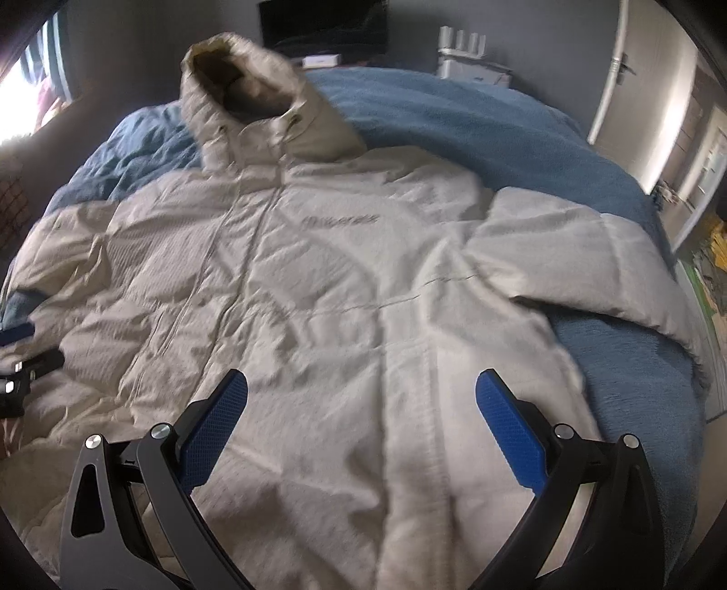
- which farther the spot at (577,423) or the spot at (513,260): the spot at (513,260)
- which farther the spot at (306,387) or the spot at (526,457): the spot at (306,387)
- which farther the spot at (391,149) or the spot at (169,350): the spot at (391,149)
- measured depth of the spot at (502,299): 8 inches
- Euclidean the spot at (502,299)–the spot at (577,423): 4 inches
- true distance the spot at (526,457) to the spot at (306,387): 5 inches
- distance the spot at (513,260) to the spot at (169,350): 12 inches
